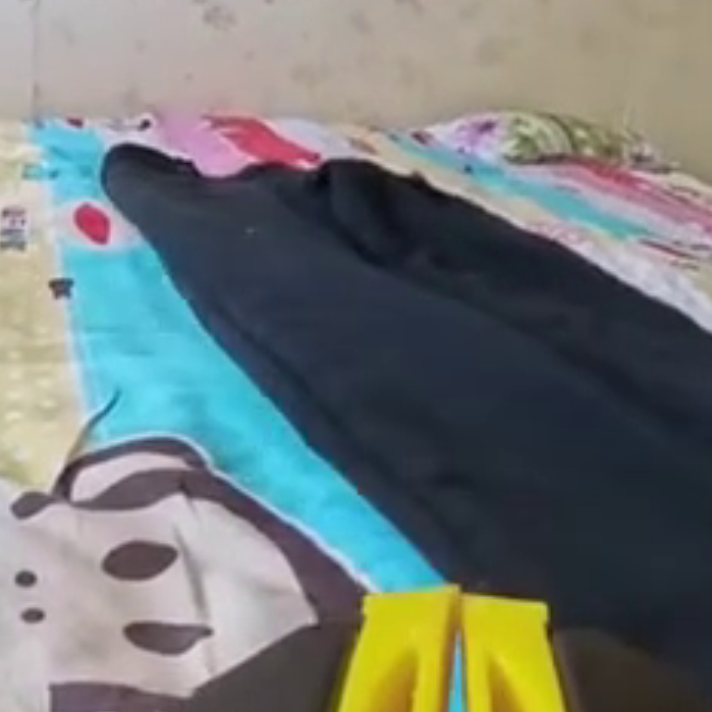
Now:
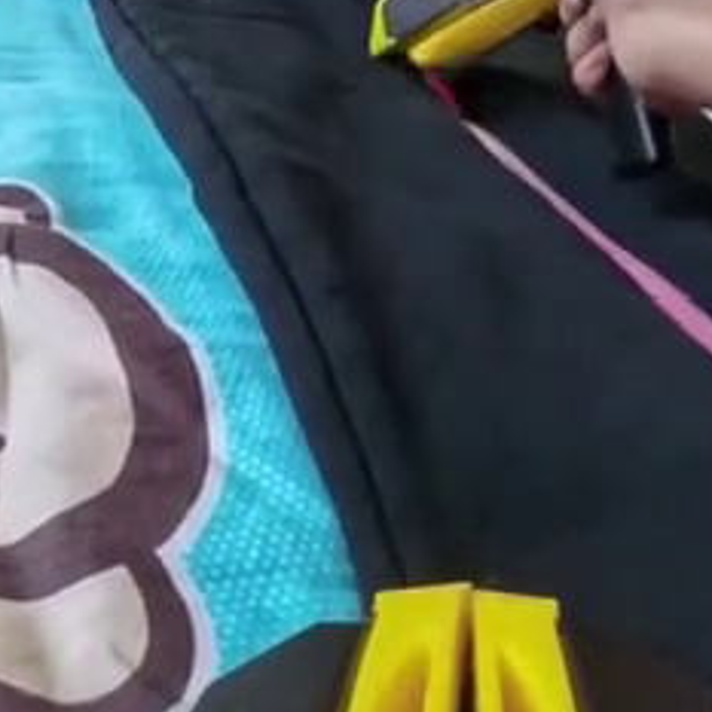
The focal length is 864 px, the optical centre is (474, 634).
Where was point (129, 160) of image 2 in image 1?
[252, 419]
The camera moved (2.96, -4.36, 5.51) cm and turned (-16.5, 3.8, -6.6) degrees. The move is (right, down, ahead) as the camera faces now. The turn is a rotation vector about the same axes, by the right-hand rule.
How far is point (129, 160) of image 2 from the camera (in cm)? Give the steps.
In image 1: (252, 419)
Lens distortion: too large to triangulate
Depth by eye ≈ 34.2 cm
